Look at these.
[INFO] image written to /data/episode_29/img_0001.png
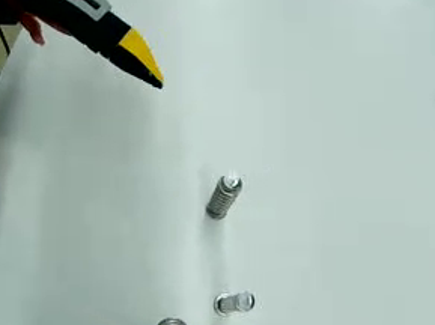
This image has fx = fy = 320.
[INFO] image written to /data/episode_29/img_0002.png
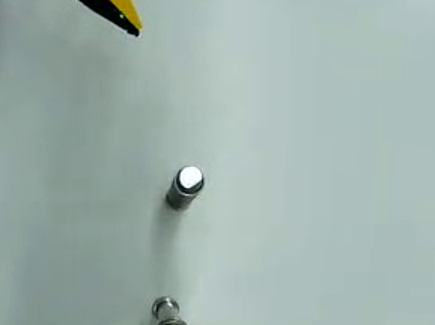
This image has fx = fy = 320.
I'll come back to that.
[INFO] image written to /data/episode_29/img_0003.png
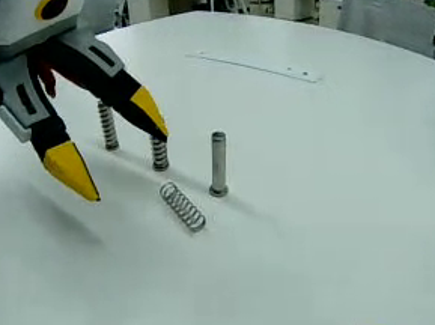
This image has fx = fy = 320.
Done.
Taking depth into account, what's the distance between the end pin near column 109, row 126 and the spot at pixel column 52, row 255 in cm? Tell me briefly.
Estimated: 16.3 cm.
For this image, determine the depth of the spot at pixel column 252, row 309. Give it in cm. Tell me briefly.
19.2 cm or so.
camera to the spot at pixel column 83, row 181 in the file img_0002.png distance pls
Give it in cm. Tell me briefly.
Roughly 20.1 cm.
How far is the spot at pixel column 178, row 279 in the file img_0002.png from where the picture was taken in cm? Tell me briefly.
19.7 cm, roughly.
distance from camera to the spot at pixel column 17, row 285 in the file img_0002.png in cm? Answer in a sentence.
Its depth is about 17.0 cm.
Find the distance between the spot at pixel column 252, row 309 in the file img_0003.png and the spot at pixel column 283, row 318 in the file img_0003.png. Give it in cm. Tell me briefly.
Best guess: 2.2 cm.
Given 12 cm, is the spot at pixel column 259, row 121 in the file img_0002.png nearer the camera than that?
no
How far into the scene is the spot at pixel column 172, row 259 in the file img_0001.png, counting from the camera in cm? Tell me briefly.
About 23.1 cm.
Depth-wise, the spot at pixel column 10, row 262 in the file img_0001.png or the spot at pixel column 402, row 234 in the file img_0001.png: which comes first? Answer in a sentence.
It looks like the spot at pixel column 10, row 262 in the file img_0001.png is nearer.
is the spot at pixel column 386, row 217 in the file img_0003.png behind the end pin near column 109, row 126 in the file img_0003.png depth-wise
no
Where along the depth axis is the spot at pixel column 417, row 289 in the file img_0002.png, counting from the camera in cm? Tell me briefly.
Close to 23.6 cm.
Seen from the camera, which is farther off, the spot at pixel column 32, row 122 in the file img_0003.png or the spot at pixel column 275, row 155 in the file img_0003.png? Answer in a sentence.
The spot at pixel column 275, row 155 in the file img_0003.png is further.
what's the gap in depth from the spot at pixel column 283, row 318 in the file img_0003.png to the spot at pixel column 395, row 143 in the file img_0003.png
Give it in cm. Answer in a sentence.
I'd say 18.4 cm.
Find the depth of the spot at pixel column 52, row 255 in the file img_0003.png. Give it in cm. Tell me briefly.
Depth: 22.2 cm.
